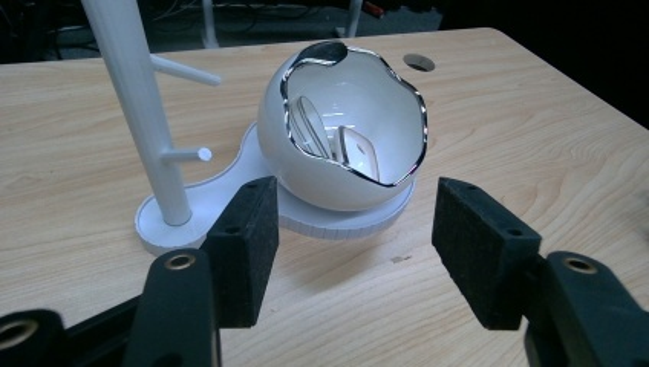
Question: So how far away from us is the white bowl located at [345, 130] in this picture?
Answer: 30.0 centimeters

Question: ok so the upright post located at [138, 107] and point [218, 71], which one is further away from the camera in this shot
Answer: point [218, 71]

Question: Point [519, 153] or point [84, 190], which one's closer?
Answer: point [84, 190]

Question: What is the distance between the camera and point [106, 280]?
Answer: 22.6 centimeters

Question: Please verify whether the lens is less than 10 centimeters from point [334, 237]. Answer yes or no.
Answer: no

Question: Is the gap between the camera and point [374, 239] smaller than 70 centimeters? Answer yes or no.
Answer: yes

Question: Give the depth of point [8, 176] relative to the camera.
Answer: 26.6 centimeters

